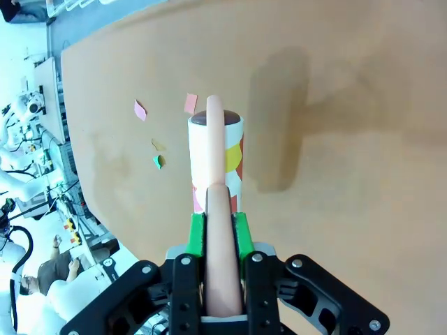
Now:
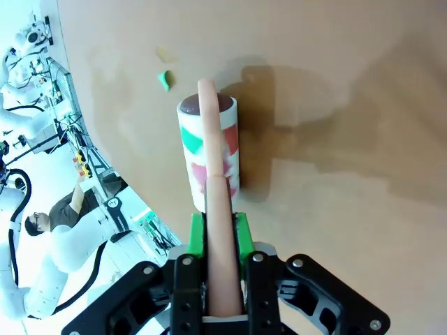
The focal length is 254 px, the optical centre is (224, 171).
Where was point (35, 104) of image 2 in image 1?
[26, 170]
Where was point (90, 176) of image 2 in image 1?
[80, 244]
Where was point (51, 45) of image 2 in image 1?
[44, 114]
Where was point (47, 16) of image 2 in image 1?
[41, 85]
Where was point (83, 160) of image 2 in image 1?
[73, 227]
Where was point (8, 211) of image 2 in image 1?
[10, 263]
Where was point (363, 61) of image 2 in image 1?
[261, 149]
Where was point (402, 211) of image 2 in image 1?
[299, 227]
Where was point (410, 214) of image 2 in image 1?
[304, 228]
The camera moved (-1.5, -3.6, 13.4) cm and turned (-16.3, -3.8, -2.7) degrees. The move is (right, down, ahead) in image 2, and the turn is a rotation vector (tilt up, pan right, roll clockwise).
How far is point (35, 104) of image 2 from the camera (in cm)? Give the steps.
Match in image 1: (26, 170)
Lens distortion: too large to triangulate
Estimated depth ≈ 182.4 cm
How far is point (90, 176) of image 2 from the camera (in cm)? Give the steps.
Match in image 1: (80, 244)
Lens distortion: too large to triangulate
Estimated depth ≈ 181.3 cm
